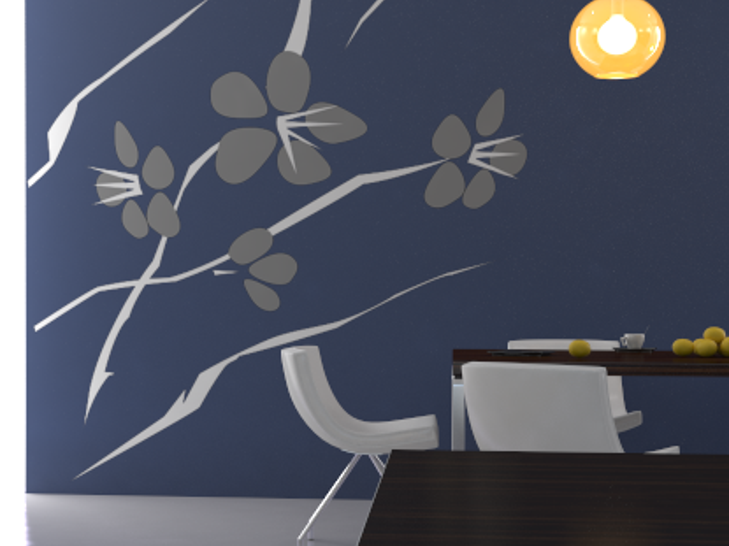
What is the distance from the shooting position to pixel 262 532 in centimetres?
655

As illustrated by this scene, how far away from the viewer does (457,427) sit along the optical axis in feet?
18.1

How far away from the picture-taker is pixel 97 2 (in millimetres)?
7707

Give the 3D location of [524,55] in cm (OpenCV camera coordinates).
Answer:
(77, -105, 759)

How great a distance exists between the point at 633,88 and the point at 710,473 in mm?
6134

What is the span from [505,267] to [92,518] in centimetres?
231

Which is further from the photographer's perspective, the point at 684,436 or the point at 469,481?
the point at 684,436

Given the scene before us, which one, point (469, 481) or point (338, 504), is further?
point (338, 504)

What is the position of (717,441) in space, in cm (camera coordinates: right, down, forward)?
(169, 81, 753)

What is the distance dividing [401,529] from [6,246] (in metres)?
7.09

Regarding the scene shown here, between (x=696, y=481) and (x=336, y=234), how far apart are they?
6.14 metres

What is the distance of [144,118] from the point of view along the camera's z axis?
25.2ft

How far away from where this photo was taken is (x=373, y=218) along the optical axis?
300 inches

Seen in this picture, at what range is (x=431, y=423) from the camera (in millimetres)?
6270

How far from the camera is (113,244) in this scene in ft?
25.2

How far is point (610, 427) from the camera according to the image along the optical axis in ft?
15.8

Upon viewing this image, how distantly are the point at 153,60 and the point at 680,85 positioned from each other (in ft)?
8.38

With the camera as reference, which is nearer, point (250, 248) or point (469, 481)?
point (469, 481)

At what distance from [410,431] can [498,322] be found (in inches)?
71.1

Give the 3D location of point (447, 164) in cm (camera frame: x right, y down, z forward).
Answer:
(40, -53, 761)

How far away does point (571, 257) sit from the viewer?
24.8 feet
